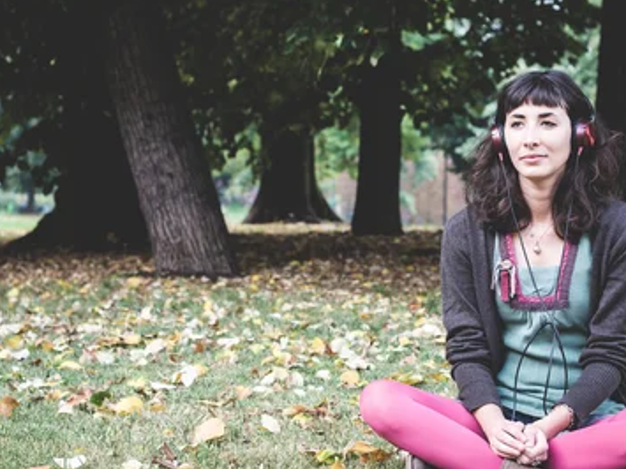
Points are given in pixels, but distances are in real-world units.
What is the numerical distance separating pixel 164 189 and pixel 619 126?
4.31 meters

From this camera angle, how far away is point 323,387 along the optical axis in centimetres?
491

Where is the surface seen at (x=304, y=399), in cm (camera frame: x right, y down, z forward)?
(-4, 80, 466)

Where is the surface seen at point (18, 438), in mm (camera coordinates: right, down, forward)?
(-1211, 838, 3939)

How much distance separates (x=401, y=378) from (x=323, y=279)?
452 cm

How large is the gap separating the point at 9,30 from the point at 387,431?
913 centimetres

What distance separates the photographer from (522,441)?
311 centimetres

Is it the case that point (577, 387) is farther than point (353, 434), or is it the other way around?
point (353, 434)

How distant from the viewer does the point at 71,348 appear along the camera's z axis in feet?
19.4

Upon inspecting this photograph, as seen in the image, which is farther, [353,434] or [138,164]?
[138,164]

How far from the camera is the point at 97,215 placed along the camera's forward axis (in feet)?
42.1

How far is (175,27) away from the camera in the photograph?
12.7m

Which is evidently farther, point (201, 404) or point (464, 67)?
point (464, 67)

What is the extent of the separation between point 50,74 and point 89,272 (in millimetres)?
3537

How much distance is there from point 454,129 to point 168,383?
30.6 meters

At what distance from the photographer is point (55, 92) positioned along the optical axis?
41.2 feet

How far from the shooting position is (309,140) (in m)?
21.5

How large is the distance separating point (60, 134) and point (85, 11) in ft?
9.90

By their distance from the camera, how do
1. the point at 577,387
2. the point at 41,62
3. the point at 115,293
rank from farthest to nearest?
the point at 41,62
the point at 115,293
the point at 577,387

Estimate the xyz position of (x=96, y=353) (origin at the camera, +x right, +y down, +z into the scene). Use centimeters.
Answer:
(-129, 71, 570)

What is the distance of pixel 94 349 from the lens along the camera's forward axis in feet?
19.2

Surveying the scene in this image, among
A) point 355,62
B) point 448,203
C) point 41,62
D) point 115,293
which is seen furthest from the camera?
point 448,203

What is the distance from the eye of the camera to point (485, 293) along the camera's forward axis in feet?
11.1
